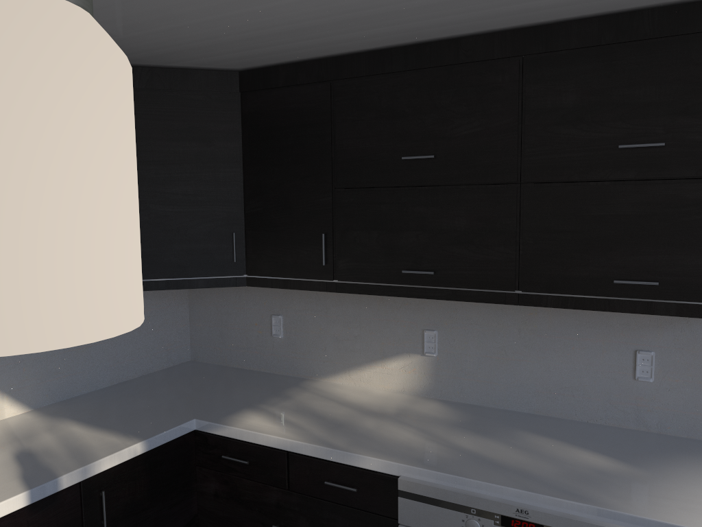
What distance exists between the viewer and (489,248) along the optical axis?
2.08 meters

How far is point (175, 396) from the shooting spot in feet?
8.76

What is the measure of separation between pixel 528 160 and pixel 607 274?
1.45ft

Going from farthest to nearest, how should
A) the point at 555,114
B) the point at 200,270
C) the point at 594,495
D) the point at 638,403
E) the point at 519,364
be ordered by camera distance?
the point at 200,270 → the point at 519,364 → the point at 638,403 → the point at 555,114 → the point at 594,495

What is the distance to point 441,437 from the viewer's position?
2.17 metres

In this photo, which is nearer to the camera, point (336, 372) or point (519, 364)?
point (519, 364)

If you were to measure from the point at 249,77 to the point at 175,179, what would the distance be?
0.52m

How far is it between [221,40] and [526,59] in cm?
103

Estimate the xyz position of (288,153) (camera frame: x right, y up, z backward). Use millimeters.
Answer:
(-253, 482, -2452)

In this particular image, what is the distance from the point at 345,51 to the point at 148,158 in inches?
35.6

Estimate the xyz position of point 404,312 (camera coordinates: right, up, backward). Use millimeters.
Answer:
(233, -172, -2636)

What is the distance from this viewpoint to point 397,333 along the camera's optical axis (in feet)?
8.74

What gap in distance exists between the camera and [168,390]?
2.77 m

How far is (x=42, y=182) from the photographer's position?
0.68 feet

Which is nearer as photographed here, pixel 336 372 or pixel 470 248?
pixel 470 248

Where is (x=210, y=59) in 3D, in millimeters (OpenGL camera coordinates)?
(-548, 830, -2365)

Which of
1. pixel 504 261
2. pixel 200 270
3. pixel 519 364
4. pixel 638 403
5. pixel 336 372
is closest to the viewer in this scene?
pixel 504 261

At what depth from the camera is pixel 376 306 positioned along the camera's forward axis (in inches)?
106

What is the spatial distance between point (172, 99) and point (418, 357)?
1.48m

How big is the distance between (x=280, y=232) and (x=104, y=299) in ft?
7.54

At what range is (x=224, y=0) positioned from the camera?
1.69 metres

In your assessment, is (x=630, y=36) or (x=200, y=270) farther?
(x=200, y=270)

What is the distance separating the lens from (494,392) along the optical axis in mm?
2472
